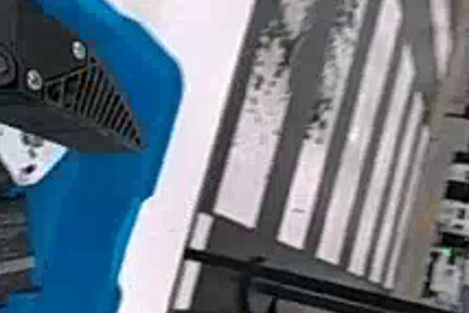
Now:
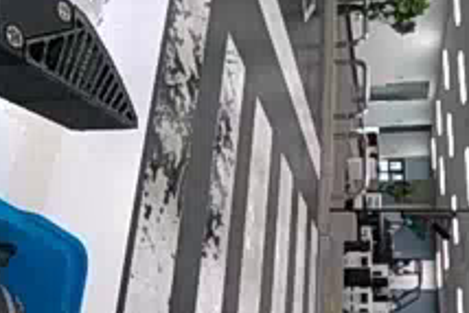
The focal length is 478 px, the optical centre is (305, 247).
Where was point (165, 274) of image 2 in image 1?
[266, 149]
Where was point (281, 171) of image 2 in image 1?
[401, 63]
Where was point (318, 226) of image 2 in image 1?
[430, 130]
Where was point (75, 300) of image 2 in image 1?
[168, 126]
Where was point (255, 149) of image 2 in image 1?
[378, 33]
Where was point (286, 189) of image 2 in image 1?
[402, 83]
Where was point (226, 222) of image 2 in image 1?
[336, 107]
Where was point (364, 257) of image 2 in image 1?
out of view
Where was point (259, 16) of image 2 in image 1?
out of view
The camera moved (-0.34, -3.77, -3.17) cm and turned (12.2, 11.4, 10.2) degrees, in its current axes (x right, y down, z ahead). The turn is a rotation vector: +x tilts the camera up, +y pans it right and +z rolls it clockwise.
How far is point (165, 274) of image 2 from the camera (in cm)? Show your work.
Same point in image 1: (266, 149)
Lens distortion: small
Corrected for the turn = (266, 149) rotated by (-12.2, -11.4, -10.2) degrees = (161, 267)
Parallax in y = 267 − 274 = -7 px, too small to triangulate
Depth ≈ 235.4 cm
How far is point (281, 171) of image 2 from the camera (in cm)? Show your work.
Same point in image 1: (401, 63)
Lens distortion: small
Corrected for the turn = (401, 63) rotated by (-12.2, -11.4, -10.2) degrees = (279, 169)
Parallax in x = 279 − 281 = -2 px, too small to triangulate
Depth ≈ 475.2 cm
